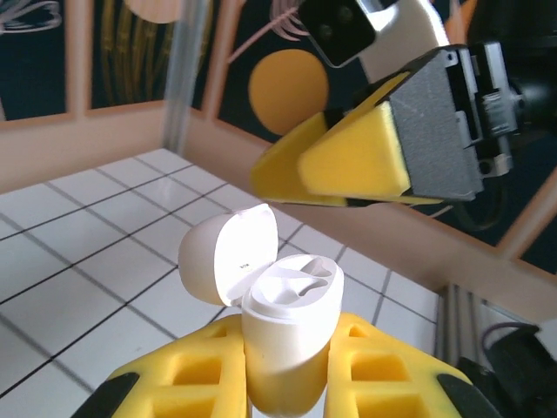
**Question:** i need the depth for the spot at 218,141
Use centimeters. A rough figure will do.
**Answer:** ~84cm

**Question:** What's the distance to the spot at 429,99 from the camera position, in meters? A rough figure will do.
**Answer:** ~0.13m

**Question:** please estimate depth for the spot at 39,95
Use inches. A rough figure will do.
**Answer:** ~21in

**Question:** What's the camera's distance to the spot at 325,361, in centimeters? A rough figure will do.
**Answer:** ~8cm

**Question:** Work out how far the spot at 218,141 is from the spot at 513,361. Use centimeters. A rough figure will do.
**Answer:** ~70cm

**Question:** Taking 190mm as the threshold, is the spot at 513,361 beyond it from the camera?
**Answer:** yes

